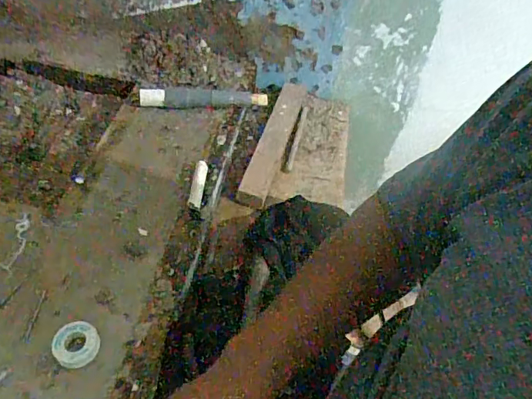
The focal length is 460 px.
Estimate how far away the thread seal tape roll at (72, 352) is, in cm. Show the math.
Endpoints: (51, 344), (100, 344)
True span ≈ 6.0 cm
Span in the image = 100 − 51 = 49 px
Distance from the camera = focal length × true span ÷ span in the image = 460 × 6.0 ÷ 49 = 56.3 cm
